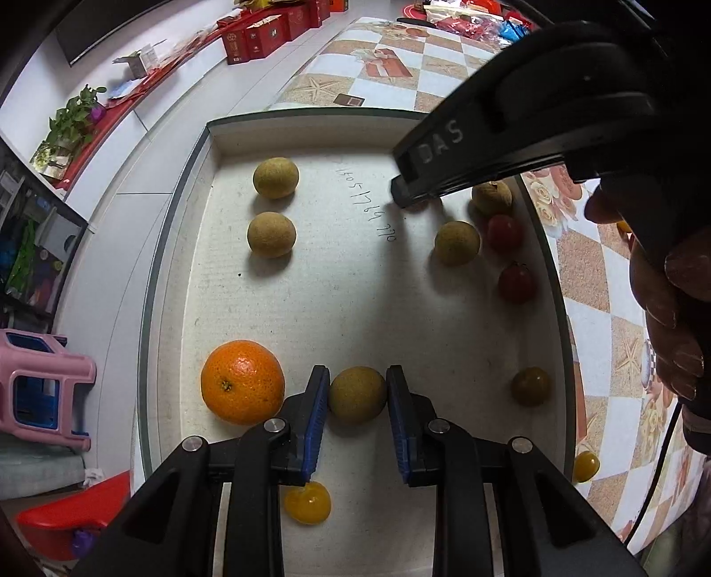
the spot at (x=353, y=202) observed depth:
16.0 cm
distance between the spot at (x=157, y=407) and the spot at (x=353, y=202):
15.9 cm
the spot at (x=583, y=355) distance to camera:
14.3 cm
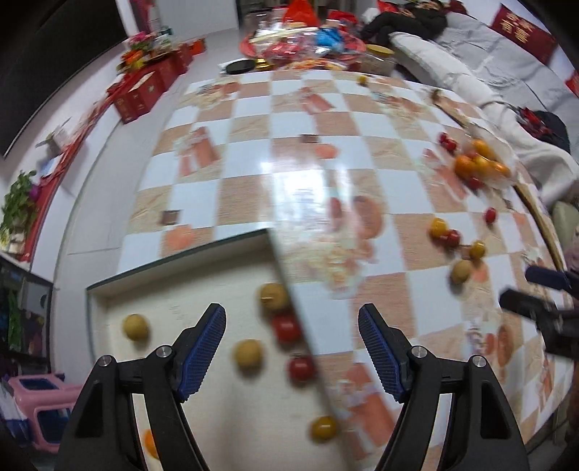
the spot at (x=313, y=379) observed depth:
16.5 cm
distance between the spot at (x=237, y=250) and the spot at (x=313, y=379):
13.3 cm
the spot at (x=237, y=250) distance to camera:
20.0 cm
